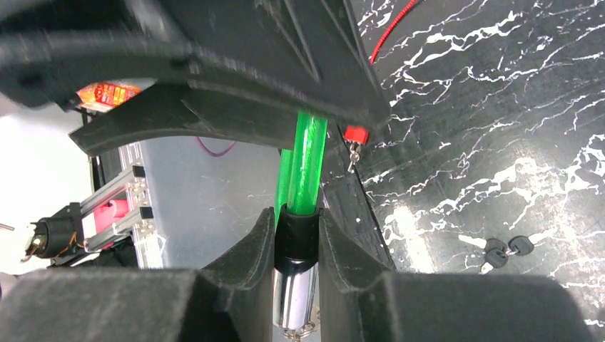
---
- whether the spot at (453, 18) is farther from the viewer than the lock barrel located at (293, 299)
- Yes.
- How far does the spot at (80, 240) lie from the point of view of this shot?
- The camera is 83.3 centimeters from the spot at (80, 240).
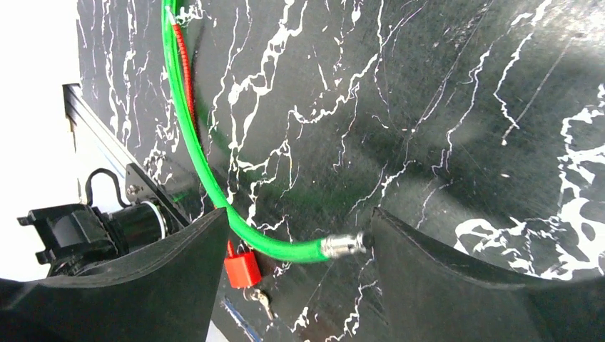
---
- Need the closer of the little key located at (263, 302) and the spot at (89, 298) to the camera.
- The spot at (89, 298) is nearer the lens.
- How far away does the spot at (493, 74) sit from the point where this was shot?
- Maybe 15.5 centimeters.
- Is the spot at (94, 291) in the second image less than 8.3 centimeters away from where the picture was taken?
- Yes.
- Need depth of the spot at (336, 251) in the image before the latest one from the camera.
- Estimated at 9.1 centimeters.
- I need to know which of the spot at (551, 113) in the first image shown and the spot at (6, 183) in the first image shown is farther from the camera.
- Farther: the spot at (6, 183) in the first image shown
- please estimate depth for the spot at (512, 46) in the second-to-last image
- 40.1 centimeters, roughly.
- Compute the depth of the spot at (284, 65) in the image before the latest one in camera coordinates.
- I'd estimate 10.0 centimeters.
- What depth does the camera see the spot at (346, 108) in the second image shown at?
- That's 21.1 centimeters.
